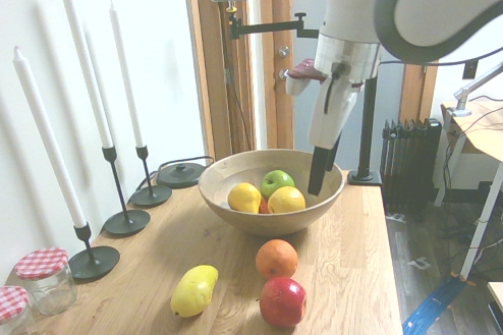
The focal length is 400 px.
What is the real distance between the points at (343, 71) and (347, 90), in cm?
2.8
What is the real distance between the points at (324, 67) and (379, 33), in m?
0.111
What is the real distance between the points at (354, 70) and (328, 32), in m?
0.060
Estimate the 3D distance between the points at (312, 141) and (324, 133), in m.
0.021
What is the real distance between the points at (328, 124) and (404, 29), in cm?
14.2
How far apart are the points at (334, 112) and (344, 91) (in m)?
0.029
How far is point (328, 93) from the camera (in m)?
0.486
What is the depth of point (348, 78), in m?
0.530
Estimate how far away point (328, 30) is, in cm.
51.8
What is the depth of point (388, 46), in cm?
43.4
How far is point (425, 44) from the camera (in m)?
0.403
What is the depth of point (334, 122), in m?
0.506
